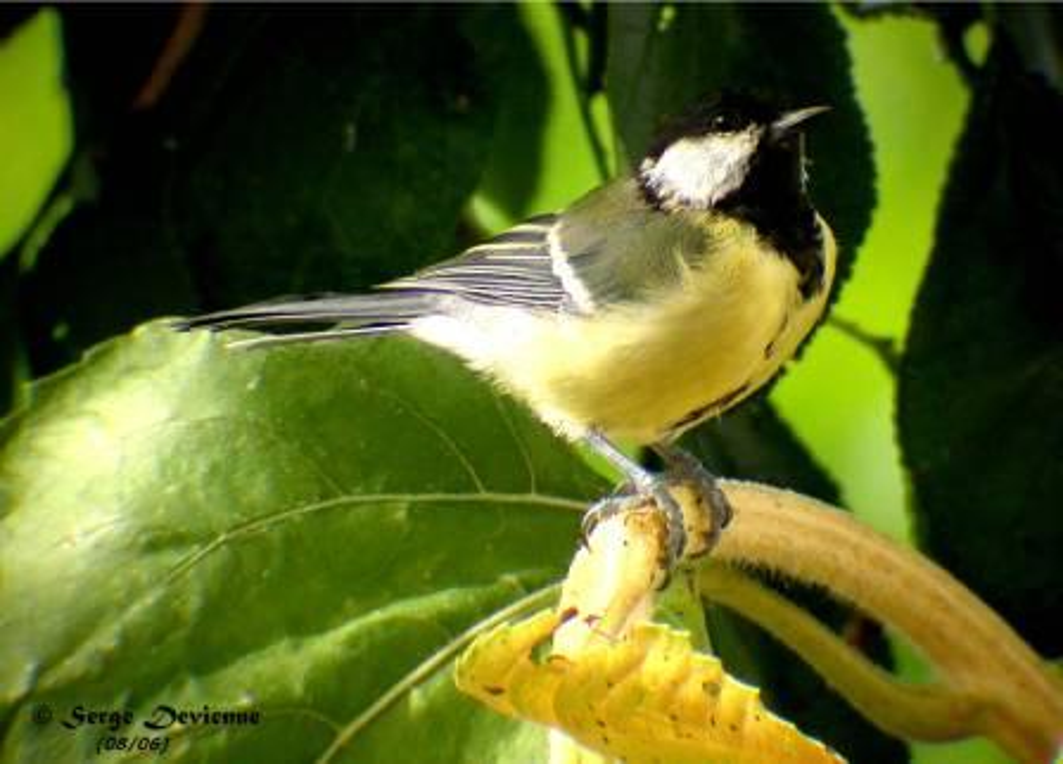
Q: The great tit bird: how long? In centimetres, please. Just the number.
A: 12.6
